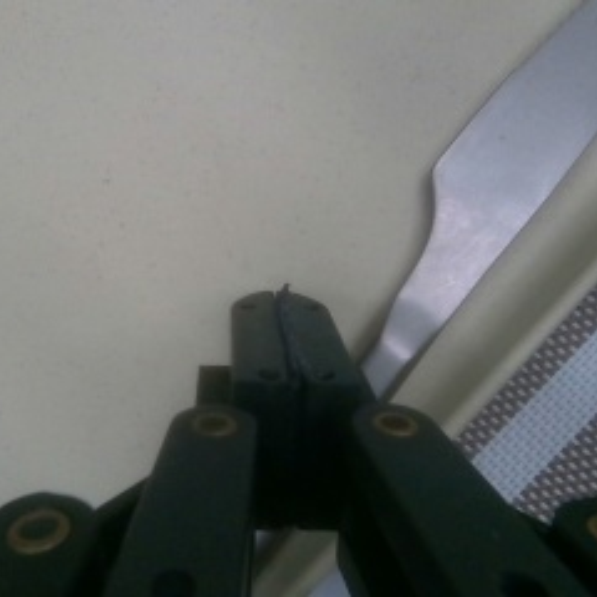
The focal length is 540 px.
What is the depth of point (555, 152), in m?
0.104
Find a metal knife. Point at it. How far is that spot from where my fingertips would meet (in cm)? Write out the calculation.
Where the fingertips would meet: pixel (267, 340), depth ~ 11.2 cm
Metal knife: pixel (503, 167), depth ~ 10.6 cm
Ahead = object depth - fingertip depth = 10.6 - 11.2 = -0.6 cm
Right of the fingertips ~ 4.6 cm
Down from the fingertips ~ -3.4 cm
Straight-line distance = sqrt(ahead**2 + right**2 + down**2) = sqrt((-0.6)**2 + 4.6**2 + (-3.4)**2) = 5.8 cm
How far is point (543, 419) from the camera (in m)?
0.107
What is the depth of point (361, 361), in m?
0.108
